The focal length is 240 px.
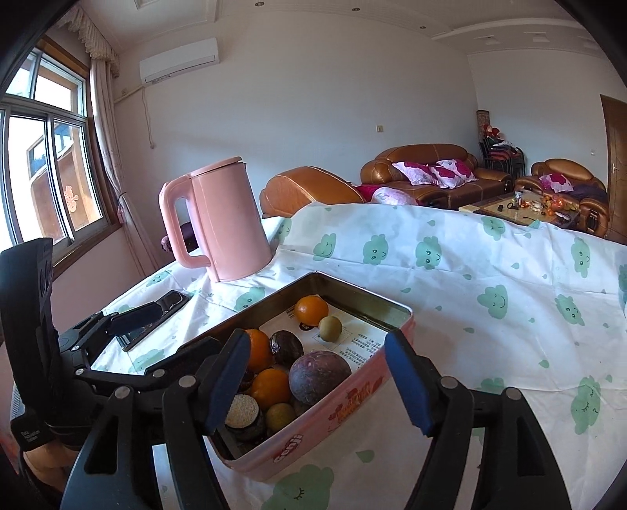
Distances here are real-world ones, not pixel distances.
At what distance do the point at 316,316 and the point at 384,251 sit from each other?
0.629 feet

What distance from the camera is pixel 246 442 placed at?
154 millimetres

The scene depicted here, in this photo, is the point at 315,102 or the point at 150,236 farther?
the point at 315,102

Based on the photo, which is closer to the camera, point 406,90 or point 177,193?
point 177,193

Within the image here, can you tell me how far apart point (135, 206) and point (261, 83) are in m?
1.778

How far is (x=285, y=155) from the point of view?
2287 millimetres

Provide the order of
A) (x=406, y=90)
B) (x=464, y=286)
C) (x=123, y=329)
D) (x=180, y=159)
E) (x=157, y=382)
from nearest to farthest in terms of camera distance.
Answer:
(x=157, y=382), (x=123, y=329), (x=464, y=286), (x=180, y=159), (x=406, y=90)

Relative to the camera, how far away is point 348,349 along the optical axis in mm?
241

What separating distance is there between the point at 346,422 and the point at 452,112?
432.0 cm

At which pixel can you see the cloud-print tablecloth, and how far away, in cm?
(490,298), 25.2 cm

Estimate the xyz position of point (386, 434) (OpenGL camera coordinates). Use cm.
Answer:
(5.4, -12.8, -15.0)

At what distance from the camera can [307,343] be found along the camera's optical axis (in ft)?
0.851

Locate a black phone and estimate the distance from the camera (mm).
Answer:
(157,320), 186 mm

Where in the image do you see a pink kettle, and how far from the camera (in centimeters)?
(221, 224), 39.6 centimeters

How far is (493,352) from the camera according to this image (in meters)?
0.184

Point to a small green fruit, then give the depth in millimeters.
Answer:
(330, 328), 249 millimeters

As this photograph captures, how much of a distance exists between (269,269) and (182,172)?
2146 millimetres

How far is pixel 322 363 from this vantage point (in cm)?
17.4

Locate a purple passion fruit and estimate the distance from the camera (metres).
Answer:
[319,377], 0.166 metres

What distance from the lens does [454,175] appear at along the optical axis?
90.63 inches

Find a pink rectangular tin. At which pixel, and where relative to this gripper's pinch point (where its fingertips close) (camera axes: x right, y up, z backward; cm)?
(314,436), offset (-0.3, -8.6, -1.8)

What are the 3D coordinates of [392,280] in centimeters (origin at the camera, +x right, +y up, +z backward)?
(10.9, -1.5, -33.5)

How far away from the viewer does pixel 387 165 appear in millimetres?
2384
